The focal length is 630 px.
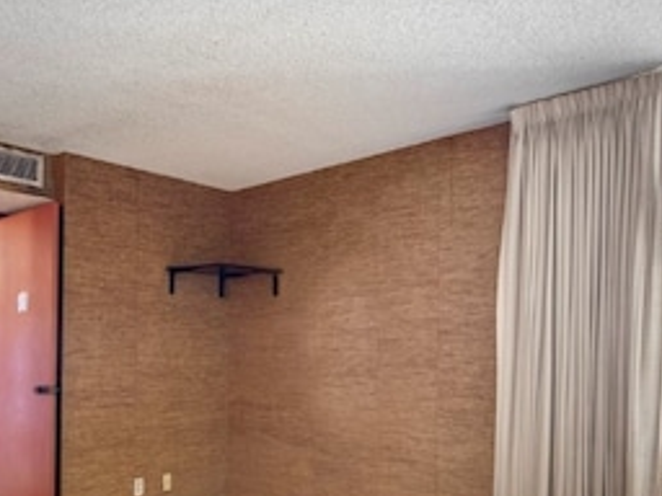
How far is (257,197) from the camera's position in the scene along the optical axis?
5.23 metres

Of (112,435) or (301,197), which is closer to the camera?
(112,435)

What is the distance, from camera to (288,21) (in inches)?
109

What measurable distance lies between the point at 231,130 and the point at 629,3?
2048 mm

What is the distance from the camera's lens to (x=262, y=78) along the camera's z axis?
10.7 ft

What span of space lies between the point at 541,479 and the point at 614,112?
74.3 inches

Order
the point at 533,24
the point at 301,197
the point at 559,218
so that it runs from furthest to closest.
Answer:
the point at 301,197 → the point at 559,218 → the point at 533,24

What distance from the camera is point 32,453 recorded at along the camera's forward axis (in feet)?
13.0

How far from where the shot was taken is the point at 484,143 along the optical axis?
13.7 ft

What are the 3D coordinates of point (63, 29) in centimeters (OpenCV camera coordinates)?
(-114, -90, 263)

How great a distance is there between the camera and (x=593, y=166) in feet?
11.9

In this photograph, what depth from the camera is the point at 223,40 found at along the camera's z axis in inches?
112

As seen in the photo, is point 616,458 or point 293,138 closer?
point 616,458

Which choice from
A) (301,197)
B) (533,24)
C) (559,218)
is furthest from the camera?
(301,197)

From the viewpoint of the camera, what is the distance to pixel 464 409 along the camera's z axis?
3.98 meters

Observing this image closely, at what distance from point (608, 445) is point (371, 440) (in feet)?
4.82

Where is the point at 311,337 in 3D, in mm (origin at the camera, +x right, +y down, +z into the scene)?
(-190, 688, 4728)

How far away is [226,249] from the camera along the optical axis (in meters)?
5.28

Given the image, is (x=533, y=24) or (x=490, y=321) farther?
(x=490, y=321)

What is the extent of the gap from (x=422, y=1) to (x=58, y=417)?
3.16 metres

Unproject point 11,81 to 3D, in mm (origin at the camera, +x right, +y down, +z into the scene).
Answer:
(-1602, -819, 3040)

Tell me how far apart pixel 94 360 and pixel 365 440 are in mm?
1956

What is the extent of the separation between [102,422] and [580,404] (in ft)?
9.59
